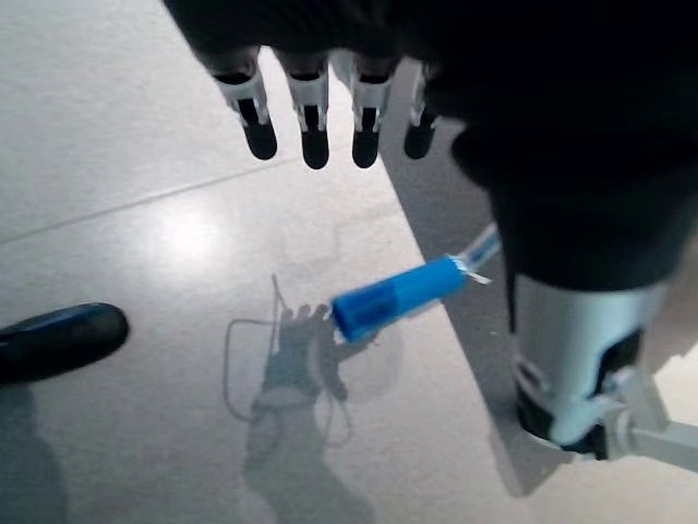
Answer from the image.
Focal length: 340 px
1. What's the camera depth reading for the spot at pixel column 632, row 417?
17.1 in
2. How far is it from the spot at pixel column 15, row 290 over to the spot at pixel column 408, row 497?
23.0 in
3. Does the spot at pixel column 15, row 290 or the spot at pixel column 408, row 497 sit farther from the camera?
the spot at pixel column 408, row 497
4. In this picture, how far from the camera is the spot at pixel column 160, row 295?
17.9 in
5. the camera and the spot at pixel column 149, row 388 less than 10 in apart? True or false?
false
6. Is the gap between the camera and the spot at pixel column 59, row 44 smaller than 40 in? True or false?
true
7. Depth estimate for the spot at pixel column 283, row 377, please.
18.8 in
